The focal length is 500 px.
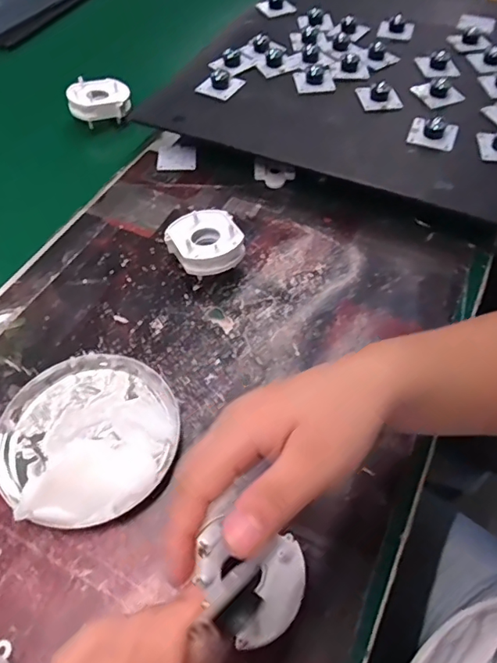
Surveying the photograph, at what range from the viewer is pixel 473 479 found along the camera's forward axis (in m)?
0.82

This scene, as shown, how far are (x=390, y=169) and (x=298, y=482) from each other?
36.9cm

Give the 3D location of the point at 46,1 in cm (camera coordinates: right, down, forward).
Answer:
(-33.7, -55.0, 83.3)

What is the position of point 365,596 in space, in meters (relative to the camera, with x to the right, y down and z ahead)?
(0.072, 0.163, 0.308)

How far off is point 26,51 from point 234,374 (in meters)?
0.64

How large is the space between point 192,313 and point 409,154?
0.28 meters

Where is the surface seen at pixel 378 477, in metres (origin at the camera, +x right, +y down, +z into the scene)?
(0.090, 0.101, 0.346)

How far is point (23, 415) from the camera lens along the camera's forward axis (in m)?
0.38

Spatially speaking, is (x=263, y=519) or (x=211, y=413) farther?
(x=211, y=413)

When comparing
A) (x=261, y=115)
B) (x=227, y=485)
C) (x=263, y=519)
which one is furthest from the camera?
(x=261, y=115)

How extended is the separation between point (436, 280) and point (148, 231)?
0.908 feet

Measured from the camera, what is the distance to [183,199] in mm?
523

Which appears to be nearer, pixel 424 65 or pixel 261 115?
pixel 261 115

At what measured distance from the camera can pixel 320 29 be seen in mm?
666

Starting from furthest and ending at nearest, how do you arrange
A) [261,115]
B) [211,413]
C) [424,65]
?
[424,65], [261,115], [211,413]

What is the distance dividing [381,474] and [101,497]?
0.19 m

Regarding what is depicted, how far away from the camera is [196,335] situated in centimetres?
42.1

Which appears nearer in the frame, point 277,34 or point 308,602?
point 308,602

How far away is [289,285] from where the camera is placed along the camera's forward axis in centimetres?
45.1

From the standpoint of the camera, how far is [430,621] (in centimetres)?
45.7

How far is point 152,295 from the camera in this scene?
0.45 m

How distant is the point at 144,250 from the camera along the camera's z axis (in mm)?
479

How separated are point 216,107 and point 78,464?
16.15 inches
